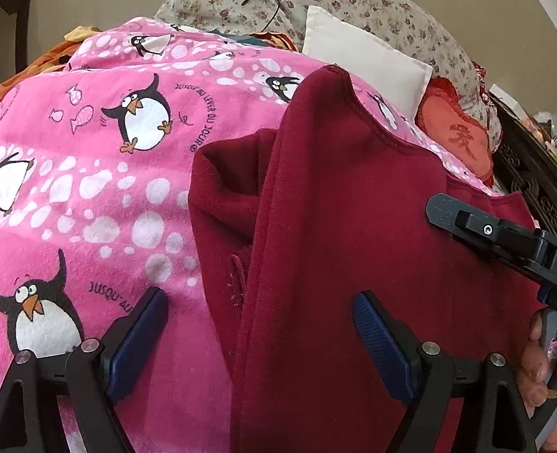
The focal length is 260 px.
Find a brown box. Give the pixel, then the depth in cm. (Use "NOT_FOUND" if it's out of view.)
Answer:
NOT_FOUND
